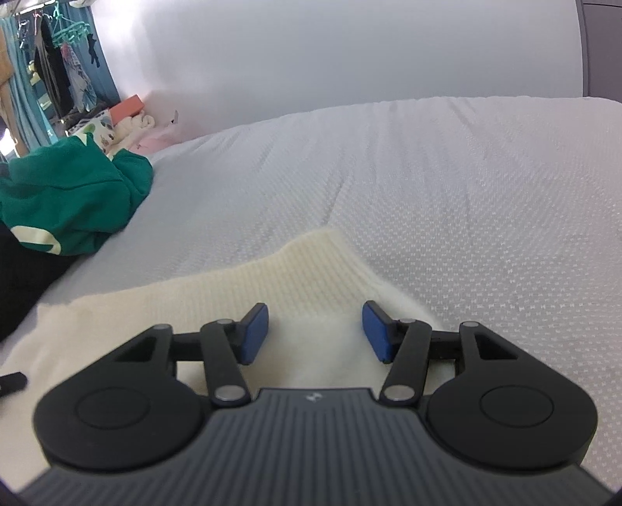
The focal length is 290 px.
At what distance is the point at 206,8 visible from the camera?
44.48 inches

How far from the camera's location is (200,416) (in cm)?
4.7

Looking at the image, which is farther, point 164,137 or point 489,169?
point 164,137

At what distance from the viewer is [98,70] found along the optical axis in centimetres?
123.3

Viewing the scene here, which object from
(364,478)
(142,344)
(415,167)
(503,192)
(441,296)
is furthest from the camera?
(415,167)

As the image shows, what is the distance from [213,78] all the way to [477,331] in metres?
1.773

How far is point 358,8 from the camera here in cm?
104.6

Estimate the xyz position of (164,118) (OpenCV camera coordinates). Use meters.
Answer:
(-1.008, -0.819, 1.607)

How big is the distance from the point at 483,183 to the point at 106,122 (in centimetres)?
178.6

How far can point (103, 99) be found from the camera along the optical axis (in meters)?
1.405

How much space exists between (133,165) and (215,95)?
1.233 metres

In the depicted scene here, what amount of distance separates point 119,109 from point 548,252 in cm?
199.5

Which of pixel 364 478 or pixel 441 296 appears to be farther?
pixel 441 296

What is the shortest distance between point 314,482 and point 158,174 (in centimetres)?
62.1

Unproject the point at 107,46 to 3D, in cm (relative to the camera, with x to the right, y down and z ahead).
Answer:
(-146.6, -137.6, 126.5)

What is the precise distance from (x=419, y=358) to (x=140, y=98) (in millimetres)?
2162

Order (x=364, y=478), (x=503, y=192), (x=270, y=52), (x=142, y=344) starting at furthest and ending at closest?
(x=270, y=52) > (x=503, y=192) > (x=142, y=344) > (x=364, y=478)

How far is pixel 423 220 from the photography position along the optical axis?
9.10 inches

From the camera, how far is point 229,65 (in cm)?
134.7

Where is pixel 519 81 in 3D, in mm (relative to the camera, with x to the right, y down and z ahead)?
(1069, -836, 1042)

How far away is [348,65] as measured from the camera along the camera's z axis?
1259 mm

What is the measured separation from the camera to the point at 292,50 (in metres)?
1.253
